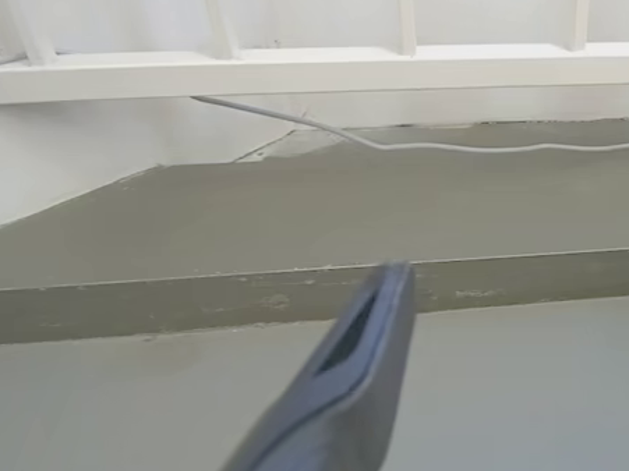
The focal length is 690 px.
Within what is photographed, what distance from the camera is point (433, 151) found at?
0.95 meters

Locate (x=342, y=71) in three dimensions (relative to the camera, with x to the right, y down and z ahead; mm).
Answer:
(32, -179, 771)

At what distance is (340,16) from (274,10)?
89mm

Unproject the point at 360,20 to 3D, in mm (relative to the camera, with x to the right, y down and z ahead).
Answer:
(65, -305, 991)

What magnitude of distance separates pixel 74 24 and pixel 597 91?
2.223 ft

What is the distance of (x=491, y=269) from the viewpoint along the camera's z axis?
752 millimetres

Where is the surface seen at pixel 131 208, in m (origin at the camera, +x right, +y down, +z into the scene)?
(-0.209, -0.032, 0.918)

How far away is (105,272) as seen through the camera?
0.82m

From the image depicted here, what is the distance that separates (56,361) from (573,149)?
2.222ft

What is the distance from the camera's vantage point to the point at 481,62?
0.74m

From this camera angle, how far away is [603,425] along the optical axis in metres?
0.63

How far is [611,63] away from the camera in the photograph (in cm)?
72.4

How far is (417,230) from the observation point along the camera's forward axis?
0.81m

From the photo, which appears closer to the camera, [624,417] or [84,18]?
[624,417]

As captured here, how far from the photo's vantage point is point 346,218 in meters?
0.85

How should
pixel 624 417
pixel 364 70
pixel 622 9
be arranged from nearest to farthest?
pixel 624 417, pixel 364 70, pixel 622 9

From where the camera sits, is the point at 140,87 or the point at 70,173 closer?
the point at 140,87

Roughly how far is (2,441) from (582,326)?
1.953 ft

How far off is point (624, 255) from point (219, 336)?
0.47m

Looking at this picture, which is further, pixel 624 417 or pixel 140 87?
pixel 140 87

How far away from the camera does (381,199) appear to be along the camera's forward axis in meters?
0.87

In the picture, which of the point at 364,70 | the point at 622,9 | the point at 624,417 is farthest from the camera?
the point at 622,9

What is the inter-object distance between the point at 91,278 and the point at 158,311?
74 mm
